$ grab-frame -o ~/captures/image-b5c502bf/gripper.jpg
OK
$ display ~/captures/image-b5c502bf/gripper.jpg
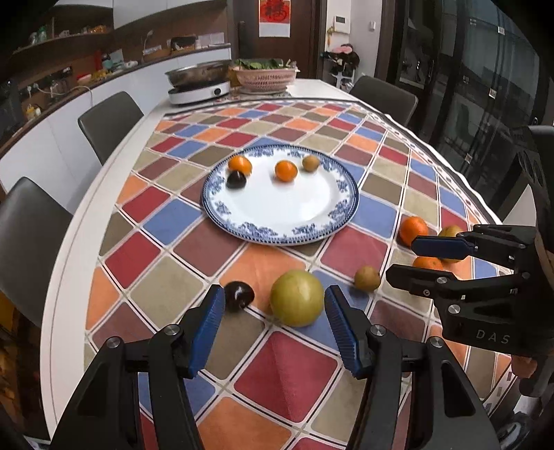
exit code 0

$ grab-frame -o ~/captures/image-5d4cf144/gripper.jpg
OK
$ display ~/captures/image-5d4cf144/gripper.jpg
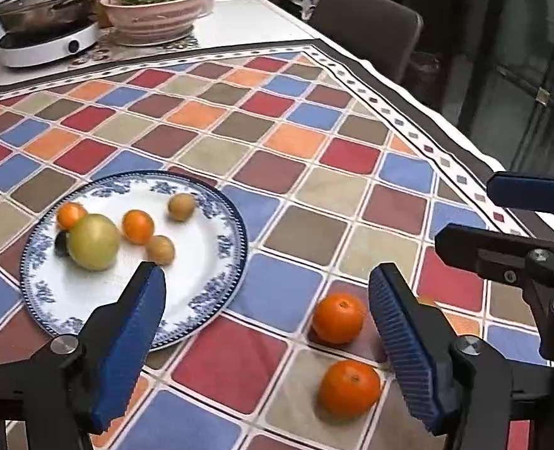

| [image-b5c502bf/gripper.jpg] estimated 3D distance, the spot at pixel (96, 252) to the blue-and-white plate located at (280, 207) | 28 centimeters |
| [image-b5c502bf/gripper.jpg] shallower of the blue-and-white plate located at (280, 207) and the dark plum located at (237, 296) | the dark plum |
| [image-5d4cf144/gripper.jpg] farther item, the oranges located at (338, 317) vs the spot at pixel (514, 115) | the spot at pixel (514, 115) |
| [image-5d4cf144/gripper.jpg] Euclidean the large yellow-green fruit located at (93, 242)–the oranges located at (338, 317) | 21 centimeters |
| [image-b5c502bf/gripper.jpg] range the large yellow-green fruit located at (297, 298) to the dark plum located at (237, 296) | 5 centimeters |
